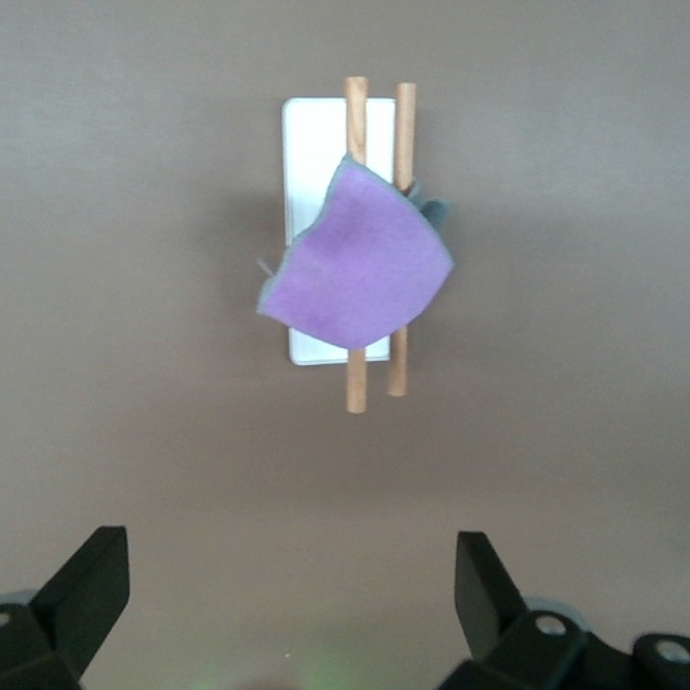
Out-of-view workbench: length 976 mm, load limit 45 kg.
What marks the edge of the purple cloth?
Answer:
The purple cloth has a grey-blue border along its edges.
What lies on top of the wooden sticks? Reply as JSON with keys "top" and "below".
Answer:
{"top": "purple cloth", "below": "wooden sticks"}
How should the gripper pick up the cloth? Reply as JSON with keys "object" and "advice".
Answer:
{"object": "cloth", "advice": "pinch a fold of the fabric and lift straight up, without catching the sticks"}
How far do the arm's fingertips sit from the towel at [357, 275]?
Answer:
26.1 cm
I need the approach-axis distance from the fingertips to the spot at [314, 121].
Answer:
34.0 cm
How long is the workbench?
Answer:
976 mm
